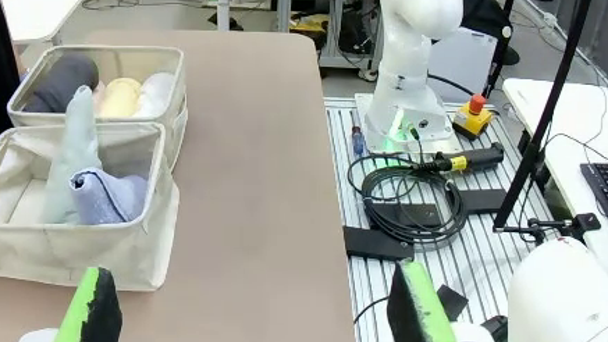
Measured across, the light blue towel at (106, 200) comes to 0.060 meters.
